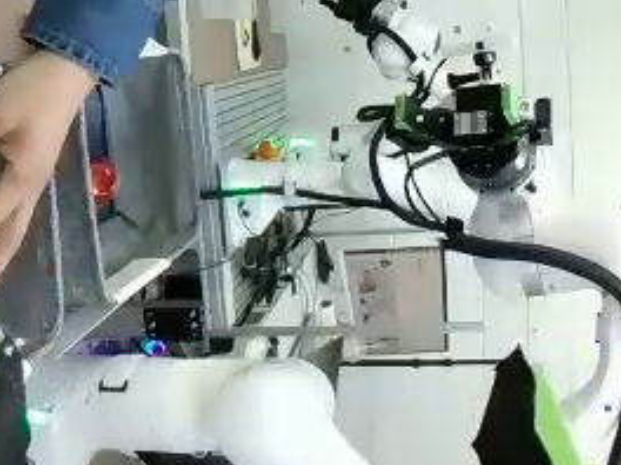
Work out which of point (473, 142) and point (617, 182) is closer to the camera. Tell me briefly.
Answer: Of the two, point (473, 142) and point (617, 182), the one nearest the camera is point (473, 142).
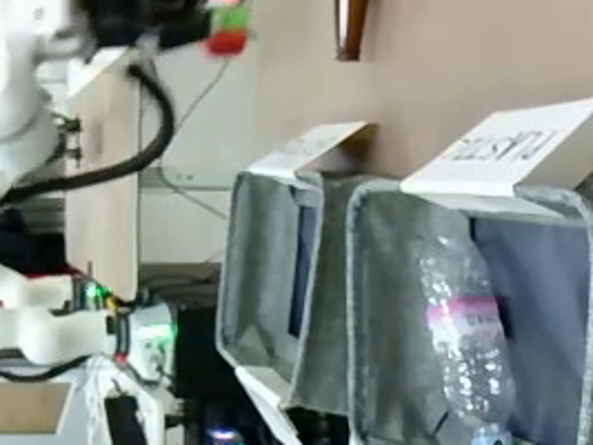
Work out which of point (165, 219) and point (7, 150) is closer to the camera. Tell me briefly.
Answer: Of the two, point (165, 219) and point (7, 150), the one nearest the camera is point (7, 150).
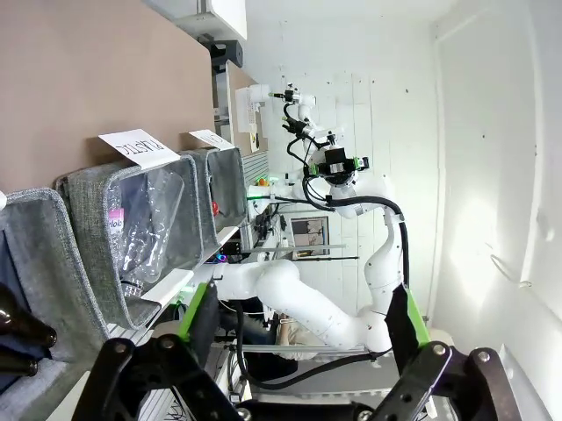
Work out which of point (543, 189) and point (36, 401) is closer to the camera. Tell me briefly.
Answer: Of the two, point (543, 189) and point (36, 401), the one nearest the camera is point (36, 401).
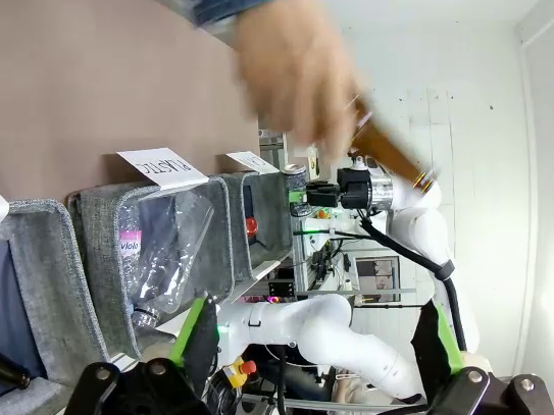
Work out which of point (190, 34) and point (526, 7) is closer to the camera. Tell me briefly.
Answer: Of the two, point (190, 34) and point (526, 7), the one nearest the camera is point (190, 34).
